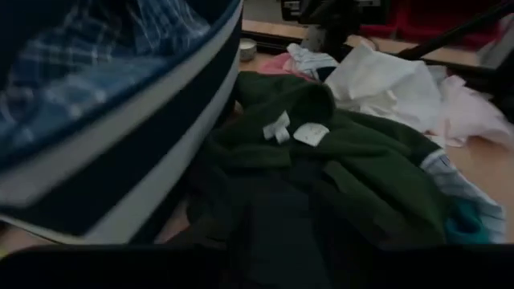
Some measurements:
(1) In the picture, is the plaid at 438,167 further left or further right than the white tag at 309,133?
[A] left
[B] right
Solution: [B]
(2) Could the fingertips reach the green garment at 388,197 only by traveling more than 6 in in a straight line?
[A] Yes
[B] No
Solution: [A]
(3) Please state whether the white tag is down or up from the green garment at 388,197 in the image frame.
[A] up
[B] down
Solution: [A]
